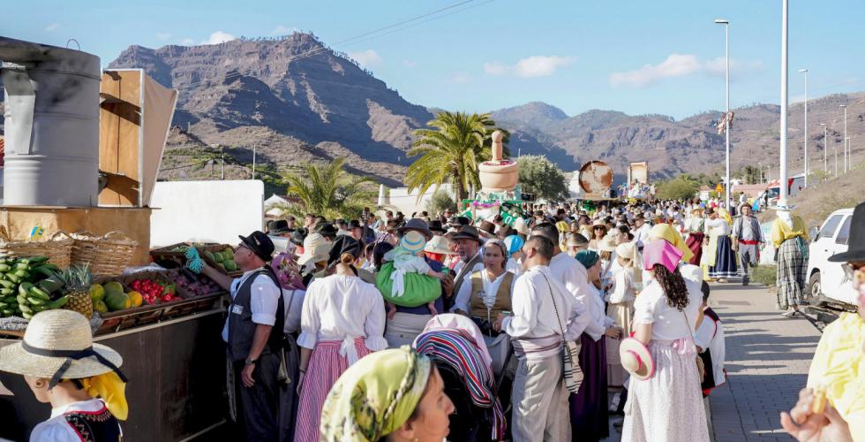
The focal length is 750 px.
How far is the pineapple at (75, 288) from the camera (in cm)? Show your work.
Edge pixels: (85, 264), (89, 319)
True size: about 37.1 cm
Apparent size = sqrt((89 - 85)^2 + (319 - 264)^2) = 55 px
Depth = focal length * true size / apparent size = 750 * 37.1 / 55 = 505.9 cm
